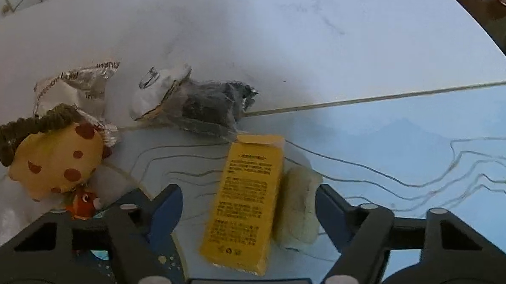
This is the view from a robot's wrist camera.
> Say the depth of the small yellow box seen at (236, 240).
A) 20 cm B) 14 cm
B)
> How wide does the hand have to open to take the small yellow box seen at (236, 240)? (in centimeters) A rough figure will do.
3 cm
